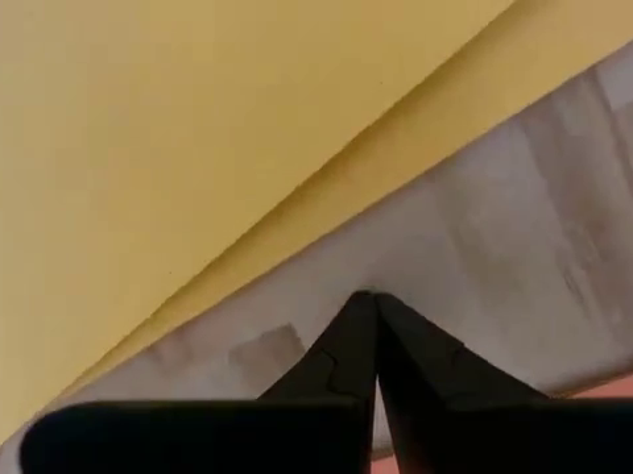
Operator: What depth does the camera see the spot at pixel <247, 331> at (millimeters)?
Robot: Estimated at 114 mm.
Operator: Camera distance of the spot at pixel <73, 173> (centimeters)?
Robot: Close to 11.1 cm.
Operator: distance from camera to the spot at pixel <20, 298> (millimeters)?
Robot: 121 mm or so.
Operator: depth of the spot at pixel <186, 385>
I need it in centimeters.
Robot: Approximately 12.0 cm.
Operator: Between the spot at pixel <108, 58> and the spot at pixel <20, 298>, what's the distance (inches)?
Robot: Straight line: 2.7 in.
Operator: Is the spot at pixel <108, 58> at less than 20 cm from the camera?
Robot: yep
